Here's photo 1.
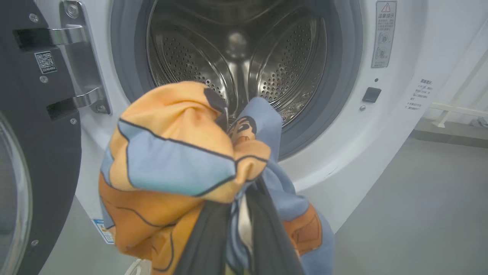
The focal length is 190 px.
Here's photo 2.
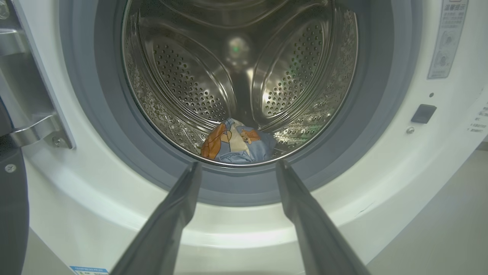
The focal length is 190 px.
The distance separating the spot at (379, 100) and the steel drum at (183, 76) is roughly 18.9 inches.
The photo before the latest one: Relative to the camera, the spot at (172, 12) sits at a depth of 19.6 inches.
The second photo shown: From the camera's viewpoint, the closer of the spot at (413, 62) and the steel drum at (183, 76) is the spot at (413, 62).
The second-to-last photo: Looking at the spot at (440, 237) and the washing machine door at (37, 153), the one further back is the spot at (440, 237).
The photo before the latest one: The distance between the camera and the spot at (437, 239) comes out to 23.5 inches.
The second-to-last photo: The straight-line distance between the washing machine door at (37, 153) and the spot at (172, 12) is 18.2 inches.
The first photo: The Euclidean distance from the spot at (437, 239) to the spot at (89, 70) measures 40.9 inches.
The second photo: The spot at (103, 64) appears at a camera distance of 6.8 inches.
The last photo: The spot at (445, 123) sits 8.1 inches from the camera.
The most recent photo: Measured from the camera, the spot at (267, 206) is 10.8 inches away.
